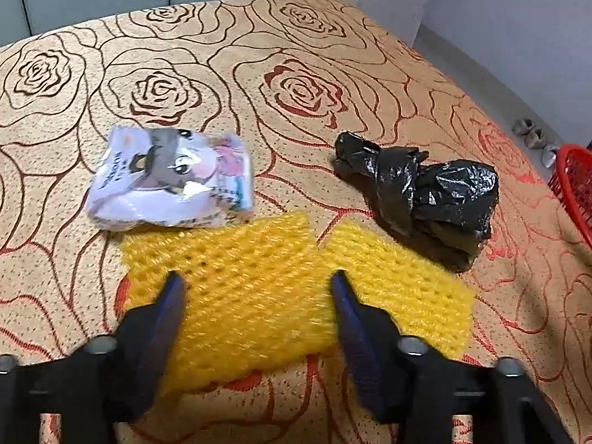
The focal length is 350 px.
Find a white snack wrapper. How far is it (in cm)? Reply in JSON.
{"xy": [170, 178], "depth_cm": 13.4}
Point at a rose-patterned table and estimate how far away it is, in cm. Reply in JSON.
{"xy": [30, 136], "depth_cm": 18.7}
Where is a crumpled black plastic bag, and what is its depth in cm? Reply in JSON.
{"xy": [428, 195], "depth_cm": 14.2}
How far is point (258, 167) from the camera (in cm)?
18.7
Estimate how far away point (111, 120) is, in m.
0.20
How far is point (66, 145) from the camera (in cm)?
18.5
